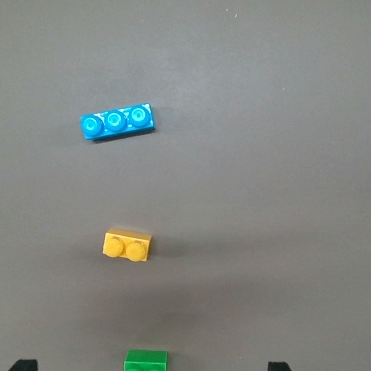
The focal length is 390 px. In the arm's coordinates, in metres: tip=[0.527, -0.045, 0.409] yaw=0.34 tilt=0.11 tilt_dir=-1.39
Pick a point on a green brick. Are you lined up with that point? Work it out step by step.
Green brick: pixel (145, 367)
Where the gripper would land: (177, 209)
Error right in the image: about -0.051 m
Error up in the image: about -0.232 m
Image right, in the arm's axes = (cos(yaw), sin(yaw)) = (cos(0.34), sin(0.34)) = (0.943, 0.333)
Image up, in the arm's axes = (-sin(yaw), cos(yaw)) = (-0.333, 0.943)
Move = error right * image right + error up * image up = -0.051 * (0.943, 0.333) + (-0.232) * (-0.333, 0.943) = (0.029, -0.236) m
Target = tip + move = (0.527, -0.045) + (0.029, -0.236) = (0.556, -0.281) m
Distance to move = sqrt(0.029^2 + (-0.236)^2) = 0.238 m
Lined up (within 0.02 m)? 0.238 >= 0.02, so no
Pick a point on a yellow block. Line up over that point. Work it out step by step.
Yellow block: pixel (127, 243)
Where the gripper would land: (177, 209)
Error right in the image: about -0.070 m
Error up in the image: about -0.041 m
Image right, in the arm's axes = (cos(yaw), sin(yaw)) = (cos(0.34), sin(0.34)) = (0.943, 0.333)
Image up, in the arm's axes = (-sin(yaw), cos(yaw)) = (-0.333, 0.943)
Move = error right * image right + error up * image up = -0.070 * (0.943, 0.333) + (-0.041) * (-0.333, 0.943) = (-0.052, -0.062) m
Target = tip + move = (0.527, -0.045) + (-0.052, -0.062) = (0.475, -0.107) m
Distance to move = sqrt((-0.052)^2 + (-0.062)^2) = 0.081 m
Already lined up (within 0.02 m)? 0.081 >= 0.02, so no
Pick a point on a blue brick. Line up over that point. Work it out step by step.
Blue brick: pixel (117, 122)
Where the gripper would land: (177, 209)
Error right in the image: about -0.075 m
Error up in the image: about 0.123 m
Image right, in the arm's axes = (cos(yaw), sin(yaw)) = (cos(0.34), sin(0.34)) = (0.943, 0.333)
Image up, in the arm's axes = (-sin(yaw), cos(yaw)) = (-0.333, 0.943)
Move = error right * image right + error up * image up = -0.075 * (0.943, 0.333) + 0.123 * (-0.333, 0.943) = (-0.112, 0.091) m
Target = tip + move = (0.527, -0.045) + (-0.112, 0.091) = (0.415, 0.046) m
Distance to move = sqrt((-0.112)^2 + 0.091^2) = 0.144 m
Already lined up (within 0.02 m)? 0.144 >= 0.02, so no
